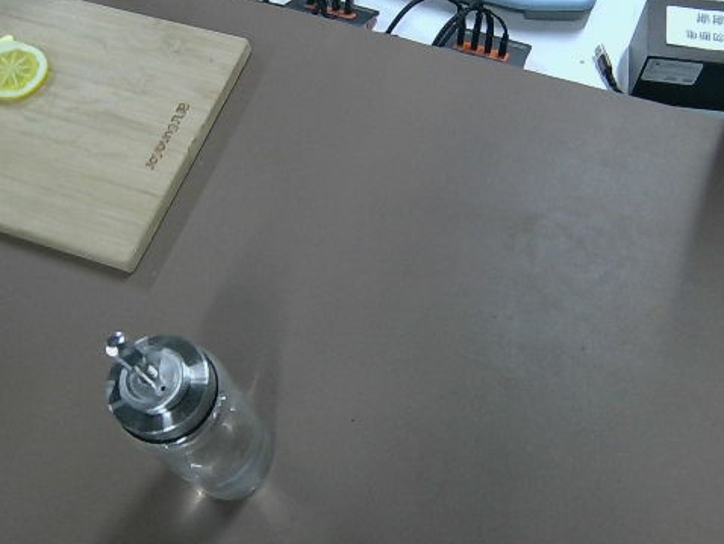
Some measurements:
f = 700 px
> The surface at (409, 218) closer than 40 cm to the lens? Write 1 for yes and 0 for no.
0
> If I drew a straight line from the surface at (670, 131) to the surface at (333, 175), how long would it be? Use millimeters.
Roughly 281 mm in a straight line.
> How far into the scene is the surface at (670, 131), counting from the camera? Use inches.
Close to 23 in.
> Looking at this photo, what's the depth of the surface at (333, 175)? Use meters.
I'd say 0.58 m.
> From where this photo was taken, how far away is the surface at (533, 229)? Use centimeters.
About 55 cm.
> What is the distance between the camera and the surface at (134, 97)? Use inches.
The depth is 24 in.
